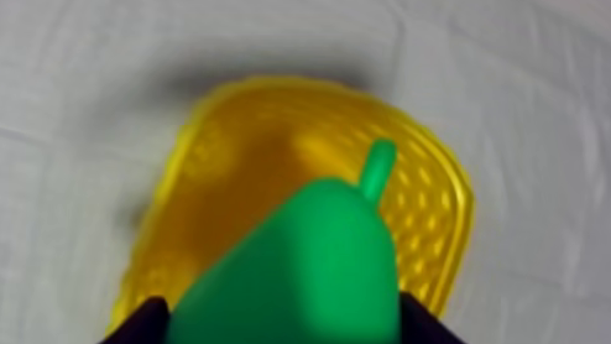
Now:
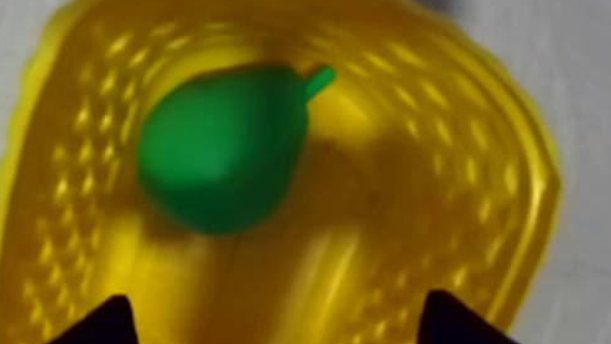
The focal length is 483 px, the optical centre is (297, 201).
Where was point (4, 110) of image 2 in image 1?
[104, 164]
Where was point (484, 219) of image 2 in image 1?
[432, 228]
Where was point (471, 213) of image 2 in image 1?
[424, 226]
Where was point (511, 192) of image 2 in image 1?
[446, 208]
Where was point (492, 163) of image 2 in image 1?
[434, 192]
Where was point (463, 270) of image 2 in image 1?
[421, 261]
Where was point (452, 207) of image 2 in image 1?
[412, 225]
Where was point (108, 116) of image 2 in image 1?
[200, 167]
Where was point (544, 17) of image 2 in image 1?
[475, 98]
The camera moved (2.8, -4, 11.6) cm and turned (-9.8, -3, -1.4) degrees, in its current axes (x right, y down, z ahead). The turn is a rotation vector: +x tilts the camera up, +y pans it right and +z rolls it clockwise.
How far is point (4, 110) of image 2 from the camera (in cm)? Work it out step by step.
In image 1: (104, 164)
Lens distortion: too large to triangulate
Estimated depth: about 21.0 cm
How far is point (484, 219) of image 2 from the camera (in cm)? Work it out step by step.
In image 1: (432, 228)
Lens distortion: too large to triangulate
Estimated depth: about 18.8 cm
